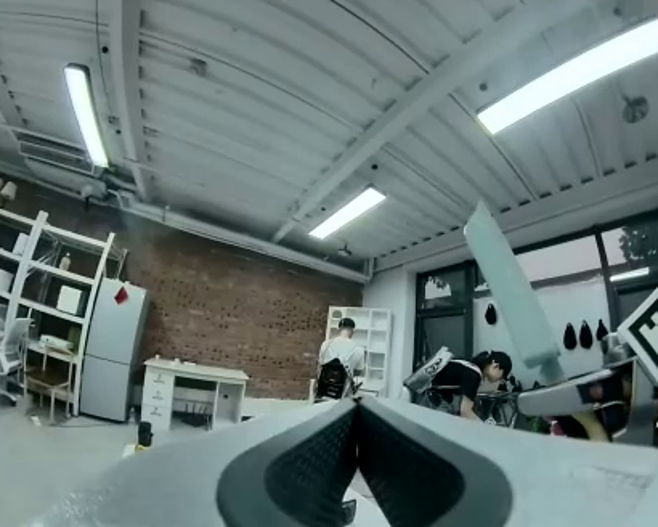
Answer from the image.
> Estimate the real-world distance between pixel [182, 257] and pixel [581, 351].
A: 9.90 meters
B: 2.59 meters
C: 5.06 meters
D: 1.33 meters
C
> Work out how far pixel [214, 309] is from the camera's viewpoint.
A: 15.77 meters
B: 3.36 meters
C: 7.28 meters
B
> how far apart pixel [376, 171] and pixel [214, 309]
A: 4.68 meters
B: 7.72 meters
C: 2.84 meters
C
